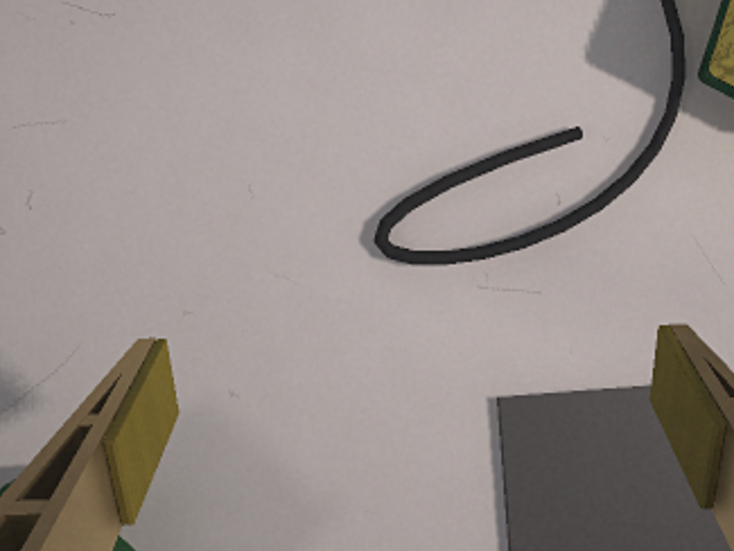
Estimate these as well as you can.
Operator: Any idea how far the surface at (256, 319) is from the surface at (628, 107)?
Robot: about 0.149 m
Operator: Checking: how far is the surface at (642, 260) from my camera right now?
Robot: about 0.257 m
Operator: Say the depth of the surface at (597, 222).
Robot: about 0.256 m
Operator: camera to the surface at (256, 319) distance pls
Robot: about 0.233 m
